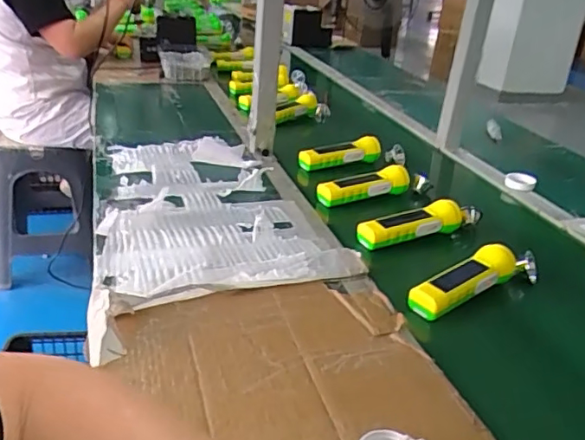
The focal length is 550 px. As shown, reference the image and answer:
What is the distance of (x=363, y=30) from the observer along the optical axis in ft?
5.905

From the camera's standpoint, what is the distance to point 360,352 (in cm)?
56.5

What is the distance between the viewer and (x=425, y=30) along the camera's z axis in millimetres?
2489

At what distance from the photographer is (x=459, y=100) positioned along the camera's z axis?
102.2 cm

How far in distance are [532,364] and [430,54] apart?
2.263m

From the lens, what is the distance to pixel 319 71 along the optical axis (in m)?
1.260

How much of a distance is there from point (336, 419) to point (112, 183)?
0.527m

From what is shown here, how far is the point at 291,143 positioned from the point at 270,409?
2.342 ft

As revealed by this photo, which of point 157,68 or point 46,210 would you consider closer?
point 157,68

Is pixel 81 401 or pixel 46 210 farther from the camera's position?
pixel 46 210

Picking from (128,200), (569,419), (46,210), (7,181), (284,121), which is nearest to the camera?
(569,419)

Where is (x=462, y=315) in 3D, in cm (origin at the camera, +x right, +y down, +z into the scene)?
(21.0, 11.8, 68.3)

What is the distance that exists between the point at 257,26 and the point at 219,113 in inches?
13.44

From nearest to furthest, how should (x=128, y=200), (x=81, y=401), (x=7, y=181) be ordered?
(x=81, y=401), (x=128, y=200), (x=7, y=181)

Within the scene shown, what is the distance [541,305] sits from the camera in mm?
676

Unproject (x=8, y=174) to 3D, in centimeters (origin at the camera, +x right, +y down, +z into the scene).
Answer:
(-71.8, -11.5, 139.5)

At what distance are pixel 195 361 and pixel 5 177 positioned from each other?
3.577ft

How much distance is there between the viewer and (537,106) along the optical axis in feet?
7.153

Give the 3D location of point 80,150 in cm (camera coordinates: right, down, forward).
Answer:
(-52.9, -17.4, 137.6)

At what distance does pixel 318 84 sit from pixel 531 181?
1.921 ft

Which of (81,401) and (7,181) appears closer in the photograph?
(81,401)

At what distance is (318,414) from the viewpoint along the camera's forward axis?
1.616ft

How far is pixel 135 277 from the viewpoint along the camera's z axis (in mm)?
644
